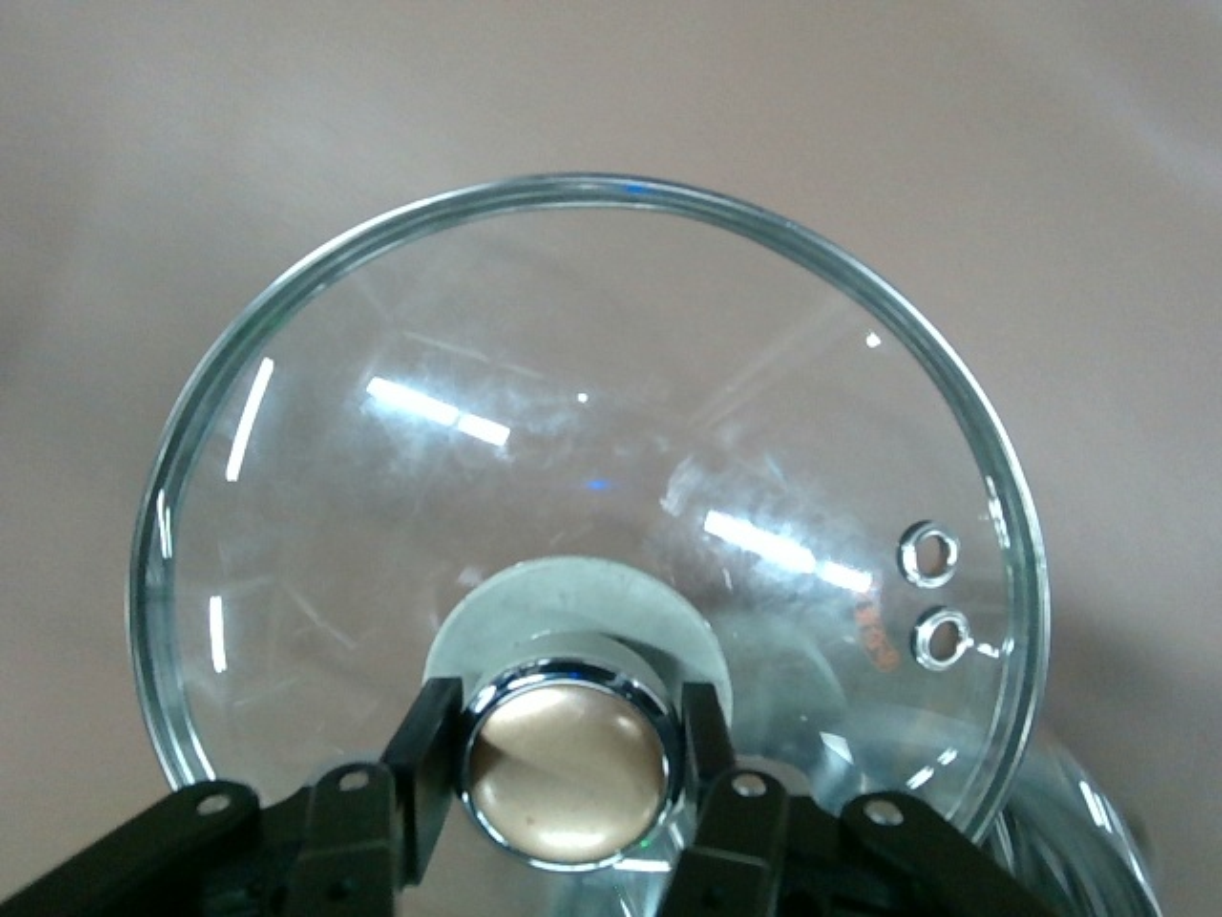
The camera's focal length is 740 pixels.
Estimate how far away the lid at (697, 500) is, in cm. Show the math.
Actual size ~ 23.4 cm
Opposite edges: (153, 475), (1034, 517)
Apparent size = sqrt((1034 - 153)**2 + (517 - 475)**2) = 882 px
Distance from the camera = focal length * actual size / apparent size = 740 * 23.4 / 882 = 19.6 cm
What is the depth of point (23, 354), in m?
0.411
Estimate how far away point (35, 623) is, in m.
0.431
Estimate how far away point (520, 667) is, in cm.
14.4
